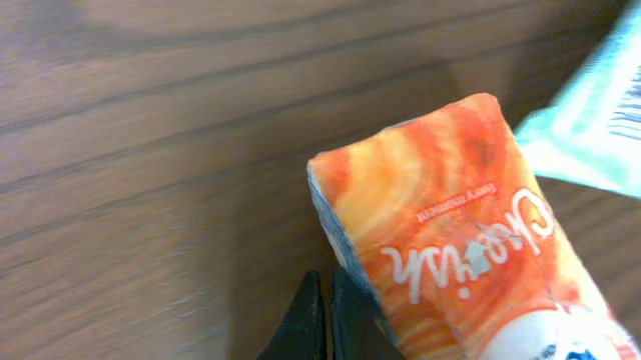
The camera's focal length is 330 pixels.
Work out which of point x=396, y=270 and point x=306, y=236 is closer to the camera.
Answer:
point x=396, y=270
What's the distance to point x=115, y=127 from the camera position, in centimetres? Number only.
Answer:
11.0
Which is farther away in this picture, point x=246, y=285 or point x=440, y=284?
Answer:
point x=246, y=285
At what distance from the camera does point x=489, y=194 appear, in centimetres? Number only.
Answer:
7.5
